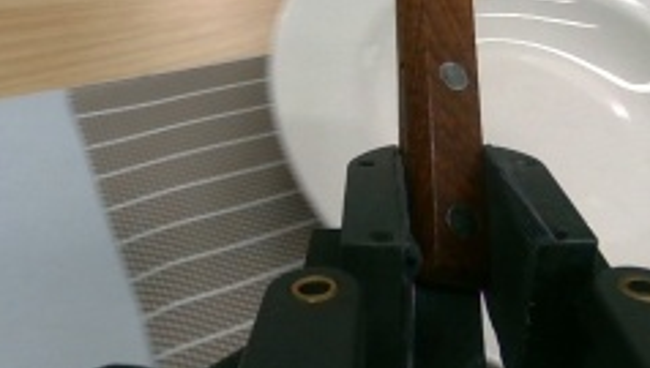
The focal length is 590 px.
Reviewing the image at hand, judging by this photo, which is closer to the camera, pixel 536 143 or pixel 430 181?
pixel 430 181

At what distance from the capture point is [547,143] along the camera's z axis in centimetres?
22.7

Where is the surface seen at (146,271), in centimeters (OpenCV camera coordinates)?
(-5.3, 2.6, 18.4)

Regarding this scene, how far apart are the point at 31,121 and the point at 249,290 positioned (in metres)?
0.10

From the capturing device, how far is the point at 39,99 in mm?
213

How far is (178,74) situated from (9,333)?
4.16 inches

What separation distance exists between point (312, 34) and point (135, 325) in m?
0.11

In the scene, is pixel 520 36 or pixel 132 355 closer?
pixel 132 355

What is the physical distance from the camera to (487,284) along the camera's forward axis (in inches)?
3.68

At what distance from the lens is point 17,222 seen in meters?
0.19

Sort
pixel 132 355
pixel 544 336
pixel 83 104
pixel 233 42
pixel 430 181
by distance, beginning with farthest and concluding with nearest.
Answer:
1. pixel 233 42
2. pixel 83 104
3. pixel 132 355
4. pixel 430 181
5. pixel 544 336

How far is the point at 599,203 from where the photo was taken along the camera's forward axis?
214mm

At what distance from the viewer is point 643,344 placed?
5.9cm

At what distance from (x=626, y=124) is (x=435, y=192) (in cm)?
18.1

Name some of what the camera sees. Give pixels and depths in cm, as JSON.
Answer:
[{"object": "knife", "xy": [435, 55], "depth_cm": 10.4}]

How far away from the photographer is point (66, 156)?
20.2 cm

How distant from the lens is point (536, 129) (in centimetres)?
23.0

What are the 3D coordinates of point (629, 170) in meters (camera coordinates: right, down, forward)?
(0.121, -0.005, 0.225)
